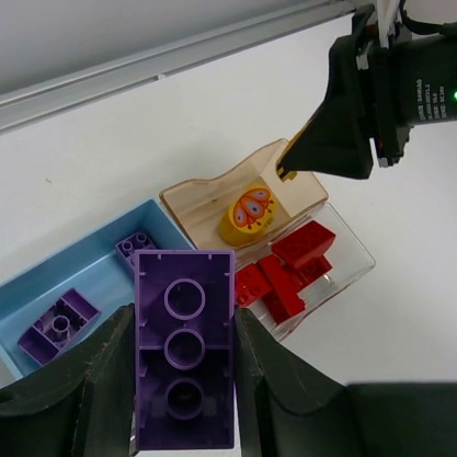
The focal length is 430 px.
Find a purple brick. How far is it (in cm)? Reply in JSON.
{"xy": [183, 285], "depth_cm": 14.0}
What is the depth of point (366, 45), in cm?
27.6
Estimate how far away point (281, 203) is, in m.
0.47
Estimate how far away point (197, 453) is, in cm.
37.0
